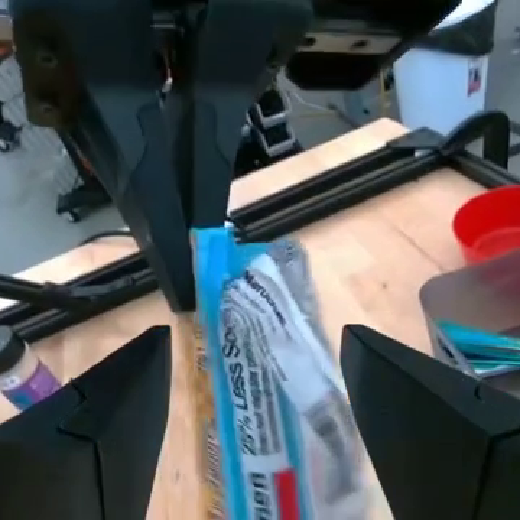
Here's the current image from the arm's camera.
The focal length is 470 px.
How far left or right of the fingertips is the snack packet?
0.9 cm to the right.

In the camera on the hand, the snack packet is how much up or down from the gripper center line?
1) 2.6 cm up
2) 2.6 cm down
2) 2.6 cm down

